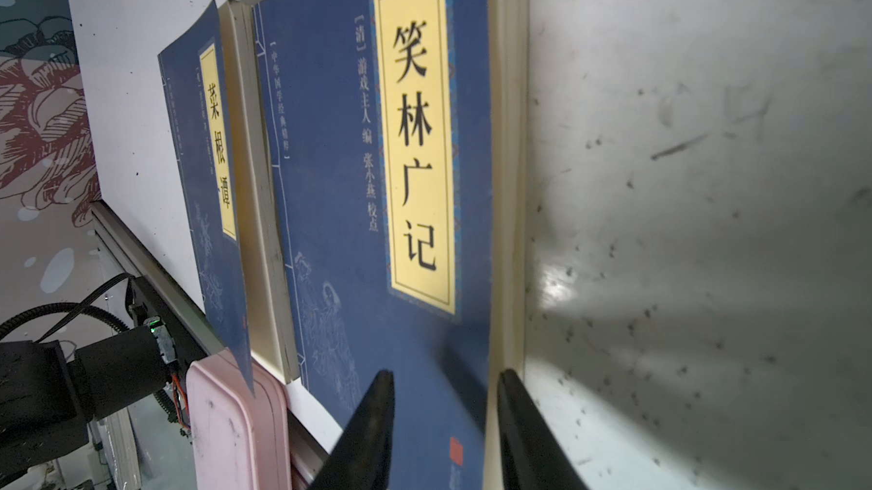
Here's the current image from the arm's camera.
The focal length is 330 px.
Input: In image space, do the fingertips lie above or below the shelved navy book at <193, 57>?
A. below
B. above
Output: A
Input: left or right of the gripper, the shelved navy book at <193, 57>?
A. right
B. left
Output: B
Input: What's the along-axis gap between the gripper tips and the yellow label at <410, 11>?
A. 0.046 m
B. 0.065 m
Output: A
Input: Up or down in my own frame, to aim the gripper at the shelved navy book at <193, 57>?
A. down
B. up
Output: B
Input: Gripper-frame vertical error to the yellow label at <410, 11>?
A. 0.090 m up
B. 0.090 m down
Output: A
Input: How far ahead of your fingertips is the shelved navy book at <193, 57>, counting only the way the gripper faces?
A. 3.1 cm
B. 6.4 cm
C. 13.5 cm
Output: C
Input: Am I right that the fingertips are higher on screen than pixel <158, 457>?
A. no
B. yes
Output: B
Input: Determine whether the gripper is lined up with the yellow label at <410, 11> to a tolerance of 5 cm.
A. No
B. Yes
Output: A
